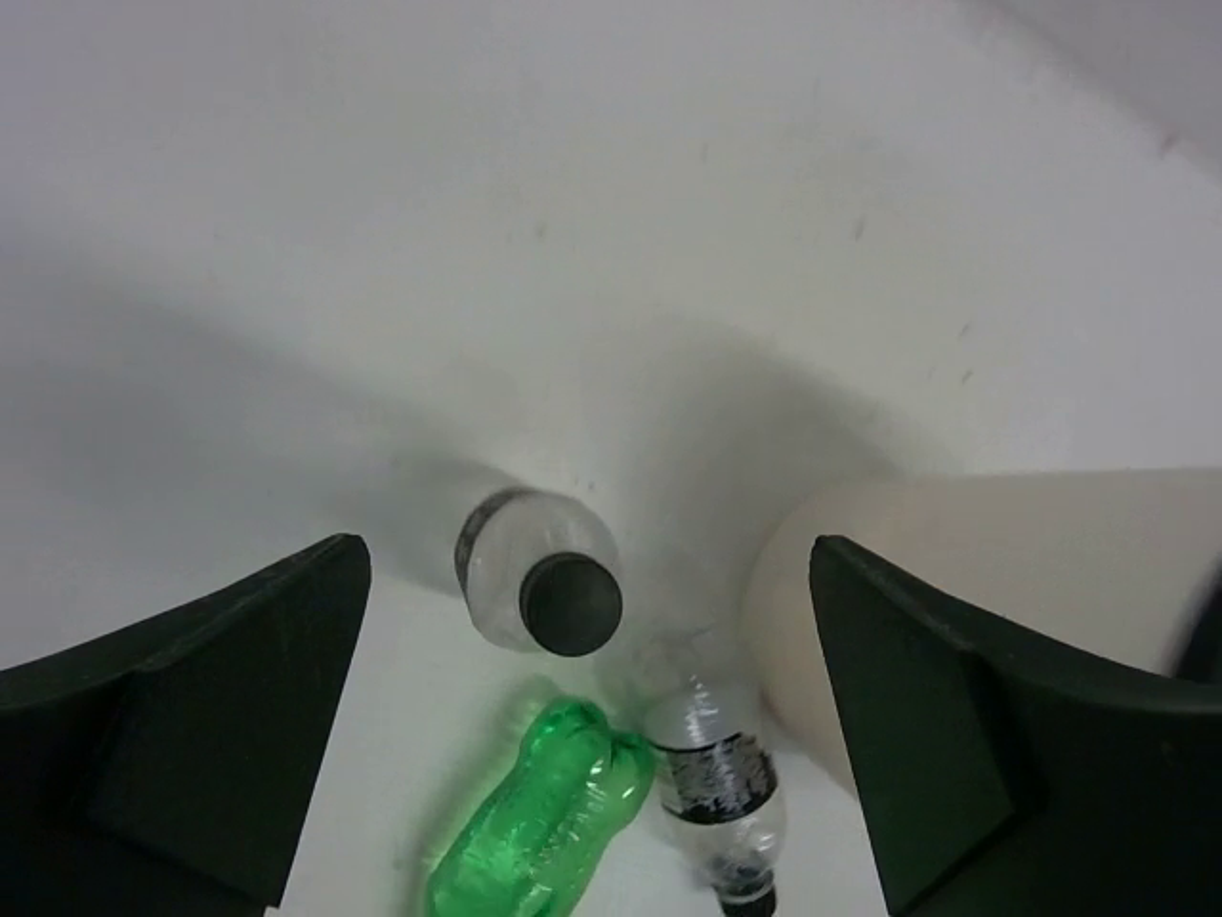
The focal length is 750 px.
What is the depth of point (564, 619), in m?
0.23
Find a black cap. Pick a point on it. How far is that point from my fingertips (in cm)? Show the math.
Where the fingertips would meet: at (586, 551), depth: about 14.9 cm
Black cap: at (545, 583), depth: about 23.4 cm
Ahead = object depth - fingertip depth = 23.4 - 14.9 = 8.5 cm
Right of the fingertips: about -1.6 cm
Down from the fingertips: about 1.9 cm
Total distance = sqrt(ahead^2 + right^2 + down^2) = sqrt(8.5^2 + (-1.6)^2 + 1.9^2) = 8.9 cm
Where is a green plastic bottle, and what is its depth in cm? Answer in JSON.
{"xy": [535, 831], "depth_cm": 32.1}
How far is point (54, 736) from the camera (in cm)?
6.8
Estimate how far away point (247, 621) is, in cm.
10.2
